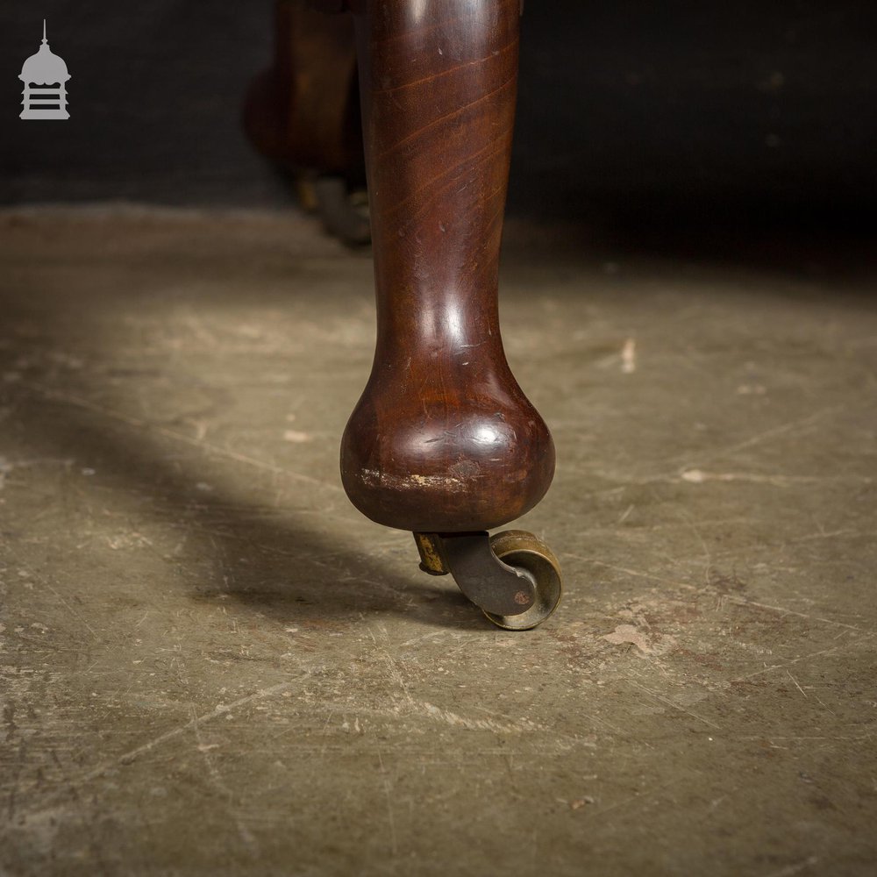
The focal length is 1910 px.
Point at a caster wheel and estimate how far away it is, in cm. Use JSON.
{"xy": [535, 570], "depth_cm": 61.1}
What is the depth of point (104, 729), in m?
0.547
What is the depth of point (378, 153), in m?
0.566
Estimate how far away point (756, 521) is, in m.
0.704
